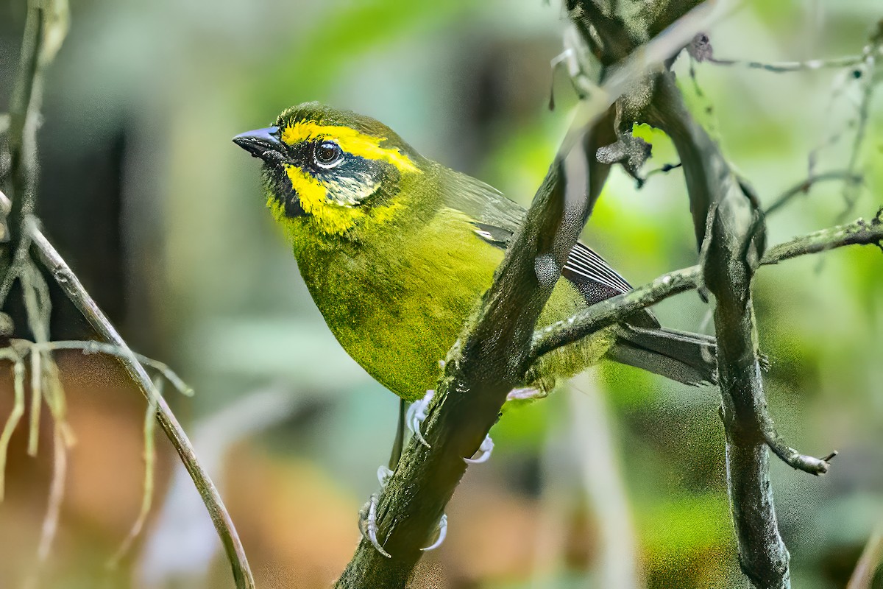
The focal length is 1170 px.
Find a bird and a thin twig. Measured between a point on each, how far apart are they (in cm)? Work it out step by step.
Bird: pixel (427, 261), depth ≈ 30.6 cm
Thin twig: pixel (146, 482), depth ≈ 31.7 cm
Gap in the image plane ≈ 9.7 cm
Depth gap = 31.7 - 30.6 = 1.1 cm
Total distance = √(gap in the image plane² + depth gap²) = √(9.7² + 1.1²) = 9.8 cm
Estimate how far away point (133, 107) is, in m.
0.322
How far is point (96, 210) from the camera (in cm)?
32.1
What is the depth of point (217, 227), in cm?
32.3
